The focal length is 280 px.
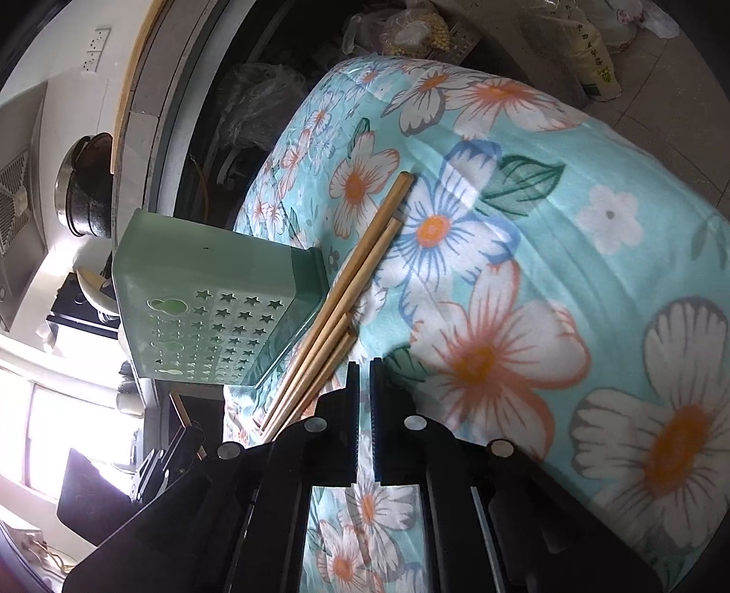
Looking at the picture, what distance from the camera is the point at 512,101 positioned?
3.12 inches

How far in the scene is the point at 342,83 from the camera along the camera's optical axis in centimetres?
22.4

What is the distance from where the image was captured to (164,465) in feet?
0.531

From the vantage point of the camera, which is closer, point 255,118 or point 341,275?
point 341,275

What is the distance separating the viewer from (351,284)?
0.141 meters

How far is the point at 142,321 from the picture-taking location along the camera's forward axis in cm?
15.4

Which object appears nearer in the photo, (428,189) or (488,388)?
(488,388)

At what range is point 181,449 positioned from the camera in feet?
0.545

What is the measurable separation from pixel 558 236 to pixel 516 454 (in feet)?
0.202

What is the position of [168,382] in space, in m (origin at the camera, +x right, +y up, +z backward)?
(-0.761, -0.322, -0.877)

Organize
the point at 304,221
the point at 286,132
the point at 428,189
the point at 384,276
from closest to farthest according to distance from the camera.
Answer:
the point at 428,189
the point at 384,276
the point at 304,221
the point at 286,132

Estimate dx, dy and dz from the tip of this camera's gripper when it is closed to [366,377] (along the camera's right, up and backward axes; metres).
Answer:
(0.001, 0.000, -0.002)

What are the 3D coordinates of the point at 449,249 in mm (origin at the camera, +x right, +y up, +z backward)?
(32, 19, -98)

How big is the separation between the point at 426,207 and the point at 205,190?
3.020 feet

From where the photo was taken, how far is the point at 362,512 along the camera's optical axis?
11.0cm

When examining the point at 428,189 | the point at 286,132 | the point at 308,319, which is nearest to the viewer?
the point at 428,189

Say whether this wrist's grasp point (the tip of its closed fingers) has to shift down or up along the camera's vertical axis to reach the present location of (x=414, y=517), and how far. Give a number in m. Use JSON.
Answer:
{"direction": "down", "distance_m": 0.049}

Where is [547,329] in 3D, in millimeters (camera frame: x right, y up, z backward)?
(50, -8, -64)

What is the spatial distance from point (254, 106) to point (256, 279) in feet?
1.378

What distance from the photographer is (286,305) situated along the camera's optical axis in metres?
0.187

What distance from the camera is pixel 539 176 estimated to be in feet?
0.216

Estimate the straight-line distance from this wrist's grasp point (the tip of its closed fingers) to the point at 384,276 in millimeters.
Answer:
49

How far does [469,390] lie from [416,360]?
0.090 ft

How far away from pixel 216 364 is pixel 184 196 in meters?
0.784

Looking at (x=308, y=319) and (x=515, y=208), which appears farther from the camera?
(x=308, y=319)

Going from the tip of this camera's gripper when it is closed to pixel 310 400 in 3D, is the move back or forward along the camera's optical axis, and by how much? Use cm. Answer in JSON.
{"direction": "forward", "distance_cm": 4.5}

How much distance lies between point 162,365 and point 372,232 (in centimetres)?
23.0
